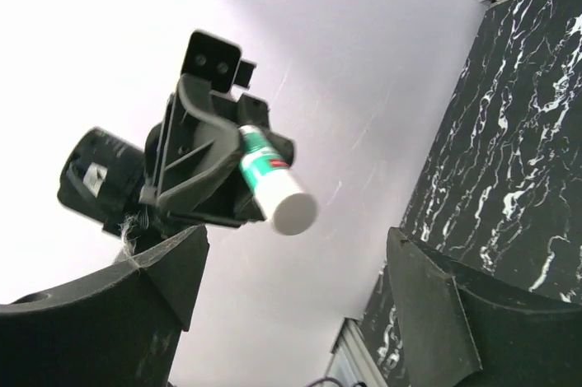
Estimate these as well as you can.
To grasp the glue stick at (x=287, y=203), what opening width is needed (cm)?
about 1.8 centimetres
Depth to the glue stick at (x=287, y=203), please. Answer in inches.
about 5.2 inches
